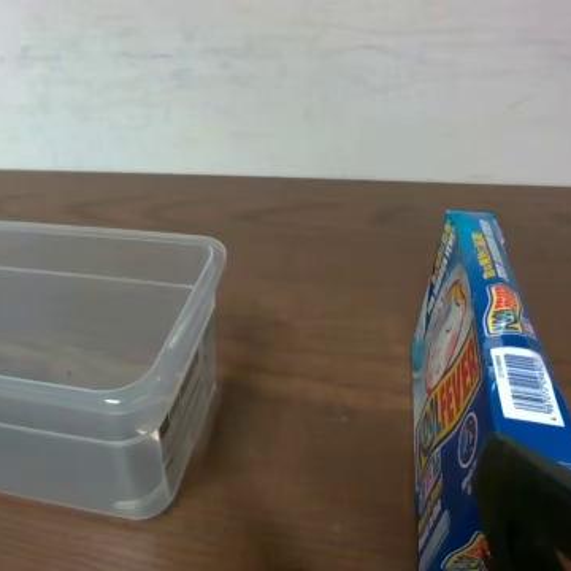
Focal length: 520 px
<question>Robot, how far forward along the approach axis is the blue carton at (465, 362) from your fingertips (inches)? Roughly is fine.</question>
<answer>About 4 in.</answer>
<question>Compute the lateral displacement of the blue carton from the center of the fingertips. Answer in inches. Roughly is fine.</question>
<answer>Right: 4 in.</answer>
